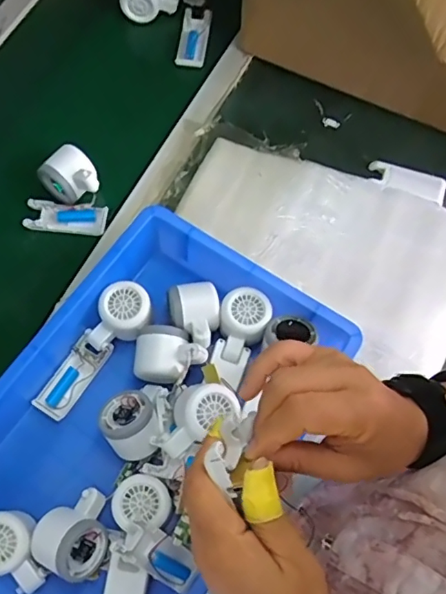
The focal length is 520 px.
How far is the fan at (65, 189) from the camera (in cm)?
66.5
